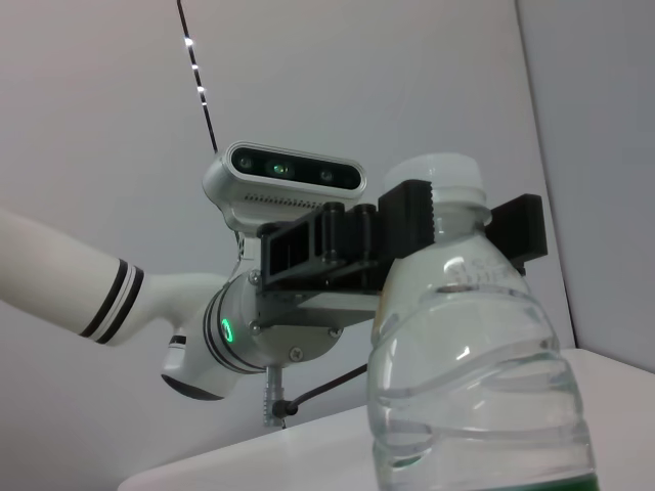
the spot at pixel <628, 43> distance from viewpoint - 60.7 centimetres.
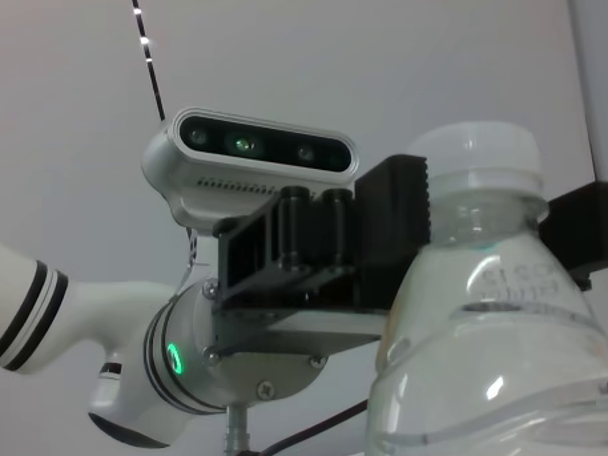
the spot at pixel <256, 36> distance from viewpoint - 75.2 centimetres.
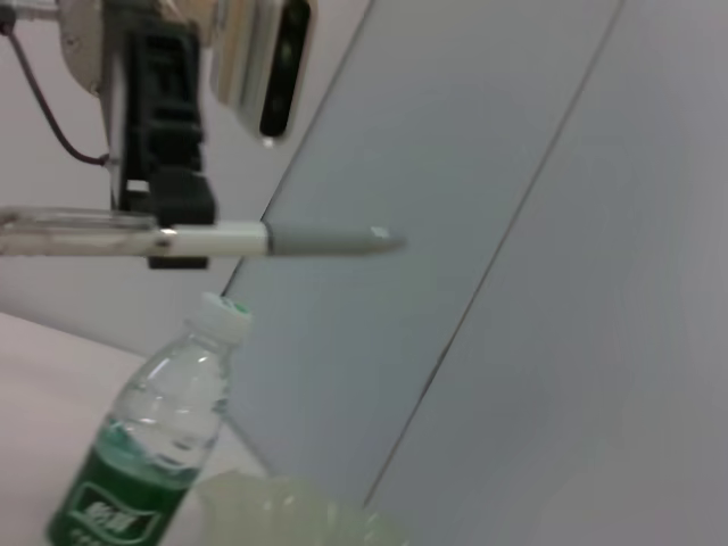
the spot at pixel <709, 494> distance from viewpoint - 41.5 centimetres.
